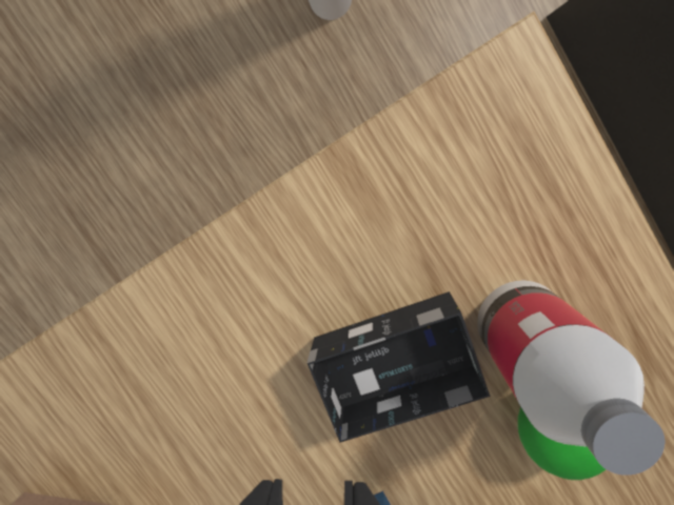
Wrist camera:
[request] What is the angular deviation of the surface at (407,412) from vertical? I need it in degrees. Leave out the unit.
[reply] 0
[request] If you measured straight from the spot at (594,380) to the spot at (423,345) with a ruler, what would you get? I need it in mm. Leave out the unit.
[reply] 151
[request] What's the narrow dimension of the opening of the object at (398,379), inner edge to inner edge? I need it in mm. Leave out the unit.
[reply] 60
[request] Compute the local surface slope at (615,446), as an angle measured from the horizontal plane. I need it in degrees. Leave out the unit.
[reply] 0
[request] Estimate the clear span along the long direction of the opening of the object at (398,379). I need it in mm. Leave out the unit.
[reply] 104
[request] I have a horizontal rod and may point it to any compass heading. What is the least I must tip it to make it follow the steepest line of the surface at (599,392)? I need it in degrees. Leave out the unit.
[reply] 60
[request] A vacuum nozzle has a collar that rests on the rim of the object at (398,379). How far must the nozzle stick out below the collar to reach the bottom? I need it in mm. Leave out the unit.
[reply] 46
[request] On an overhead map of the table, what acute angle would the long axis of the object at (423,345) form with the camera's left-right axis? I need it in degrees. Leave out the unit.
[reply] 21
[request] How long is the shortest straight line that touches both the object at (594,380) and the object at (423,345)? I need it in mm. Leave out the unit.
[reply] 10
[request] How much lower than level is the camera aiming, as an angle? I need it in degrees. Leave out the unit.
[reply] 78
